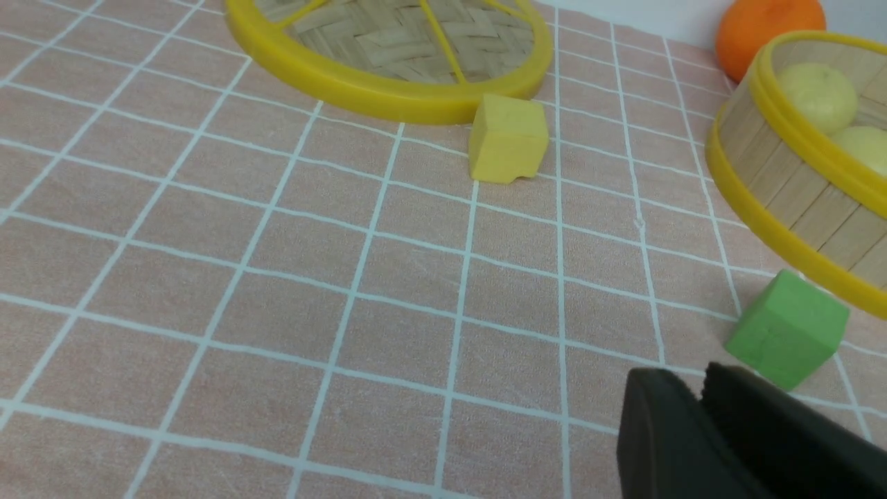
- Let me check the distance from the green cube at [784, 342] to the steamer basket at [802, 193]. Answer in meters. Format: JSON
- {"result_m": 0.105}
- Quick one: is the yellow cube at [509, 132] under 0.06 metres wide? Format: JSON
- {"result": true}
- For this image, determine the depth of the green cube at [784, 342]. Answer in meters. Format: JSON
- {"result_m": 0.283}
